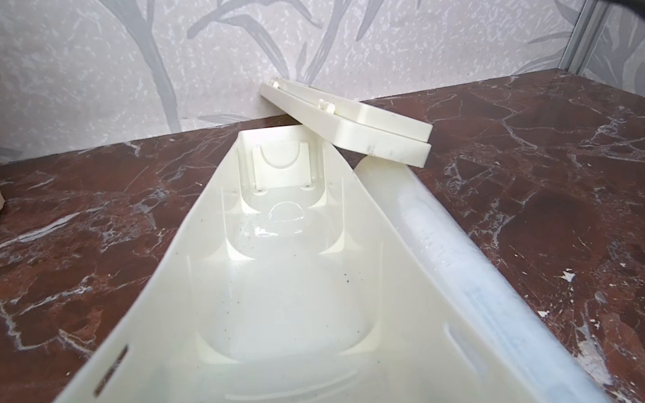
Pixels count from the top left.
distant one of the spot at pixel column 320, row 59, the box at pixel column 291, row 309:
the spot at pixel column 320, row 59
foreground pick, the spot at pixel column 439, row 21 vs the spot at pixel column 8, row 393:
the spot at pixel column 8, row 393
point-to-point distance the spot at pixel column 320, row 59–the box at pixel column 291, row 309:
17.1 in
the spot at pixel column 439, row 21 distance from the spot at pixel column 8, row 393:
28.1 in
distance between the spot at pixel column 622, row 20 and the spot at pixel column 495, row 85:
10.3 in
